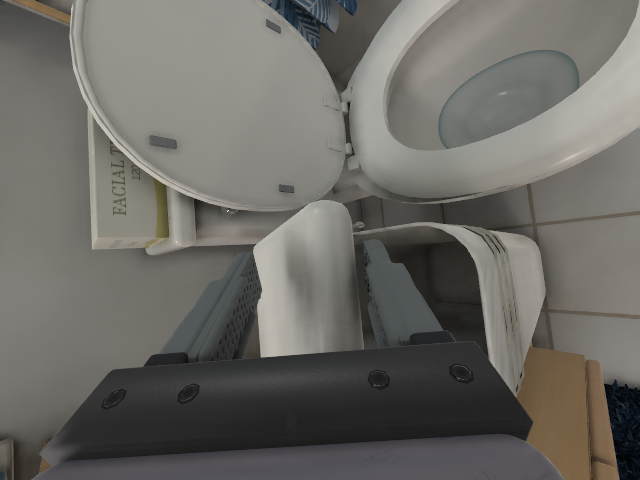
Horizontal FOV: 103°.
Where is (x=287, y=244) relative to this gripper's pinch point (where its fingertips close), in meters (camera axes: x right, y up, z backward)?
(-0.015, 0.013, -0.010)

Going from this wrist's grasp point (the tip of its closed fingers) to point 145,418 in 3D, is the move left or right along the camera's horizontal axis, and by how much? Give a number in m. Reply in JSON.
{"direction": "left", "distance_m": 0.031}

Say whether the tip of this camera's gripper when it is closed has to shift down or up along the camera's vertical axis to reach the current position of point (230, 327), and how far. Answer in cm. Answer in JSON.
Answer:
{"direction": "down", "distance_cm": 2.1}

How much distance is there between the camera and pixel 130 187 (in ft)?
1.054

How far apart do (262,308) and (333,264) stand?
0.231 metres

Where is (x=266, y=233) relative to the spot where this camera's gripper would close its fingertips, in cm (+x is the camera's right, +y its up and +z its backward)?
(-8.9, 2.8, -29.6)

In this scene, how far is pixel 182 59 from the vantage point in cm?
33.0

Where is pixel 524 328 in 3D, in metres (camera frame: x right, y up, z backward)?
(0.255, -0.111, -0.315)

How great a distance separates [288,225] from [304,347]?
0.073 metres

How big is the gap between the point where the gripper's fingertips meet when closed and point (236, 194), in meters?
0.247

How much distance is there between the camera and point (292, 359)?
6.3 cm

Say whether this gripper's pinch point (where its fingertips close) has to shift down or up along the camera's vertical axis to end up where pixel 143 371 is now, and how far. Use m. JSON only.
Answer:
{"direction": "down", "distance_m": 0.018}

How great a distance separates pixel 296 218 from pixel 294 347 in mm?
84

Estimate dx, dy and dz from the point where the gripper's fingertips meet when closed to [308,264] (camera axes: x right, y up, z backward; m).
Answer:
(0.000, 0.004, 0.027)

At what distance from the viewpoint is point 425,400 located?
1.99 inches

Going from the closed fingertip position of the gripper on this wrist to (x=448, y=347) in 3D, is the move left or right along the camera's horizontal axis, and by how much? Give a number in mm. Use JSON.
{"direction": "right", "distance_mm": 37}

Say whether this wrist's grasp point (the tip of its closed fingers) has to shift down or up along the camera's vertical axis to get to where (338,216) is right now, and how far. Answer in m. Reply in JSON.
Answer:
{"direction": "up", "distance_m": 0.028}

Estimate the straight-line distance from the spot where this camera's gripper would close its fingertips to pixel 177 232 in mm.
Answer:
259

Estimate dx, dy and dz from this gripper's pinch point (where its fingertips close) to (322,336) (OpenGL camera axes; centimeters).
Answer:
(0.7, -3.0, 3.2)

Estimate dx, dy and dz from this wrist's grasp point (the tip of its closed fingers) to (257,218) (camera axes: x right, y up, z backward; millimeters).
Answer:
(-101, 53, -278)
